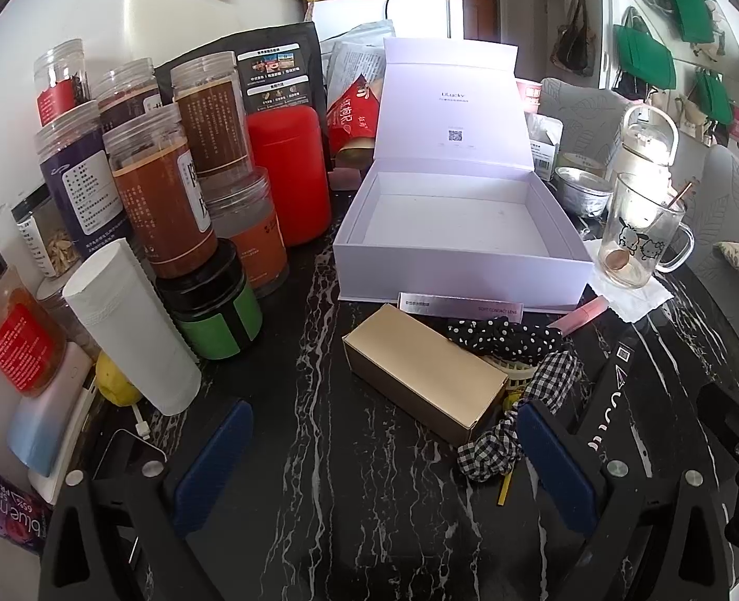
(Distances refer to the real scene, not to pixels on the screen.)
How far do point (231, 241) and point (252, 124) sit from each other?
5.21 inches

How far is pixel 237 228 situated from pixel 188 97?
12.4cm

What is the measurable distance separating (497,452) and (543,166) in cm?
52.3

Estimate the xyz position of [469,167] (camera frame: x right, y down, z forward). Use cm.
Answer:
(13.4, -18.1, 39.3)

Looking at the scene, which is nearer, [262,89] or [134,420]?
[134,420]

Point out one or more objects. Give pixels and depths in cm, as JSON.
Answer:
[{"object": "lavender box", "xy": [461, 219], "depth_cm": 38.0}, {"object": "gold box", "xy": [424, 371], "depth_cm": 18.4}]

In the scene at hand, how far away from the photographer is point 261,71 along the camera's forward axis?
1.058 feet

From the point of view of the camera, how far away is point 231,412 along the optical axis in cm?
9.5

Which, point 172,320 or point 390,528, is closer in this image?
point 390,528

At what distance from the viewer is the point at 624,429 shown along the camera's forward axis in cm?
16.6

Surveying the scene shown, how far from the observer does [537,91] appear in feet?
1.496

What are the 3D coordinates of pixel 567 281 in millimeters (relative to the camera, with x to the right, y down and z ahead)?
(167, -17, 234)

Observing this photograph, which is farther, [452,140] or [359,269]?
[452,140]

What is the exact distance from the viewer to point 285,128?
276 mm

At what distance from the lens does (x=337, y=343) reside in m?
0.255

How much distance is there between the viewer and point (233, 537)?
0.469 feet

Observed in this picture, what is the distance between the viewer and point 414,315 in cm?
23.8

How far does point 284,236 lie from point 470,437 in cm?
28.1
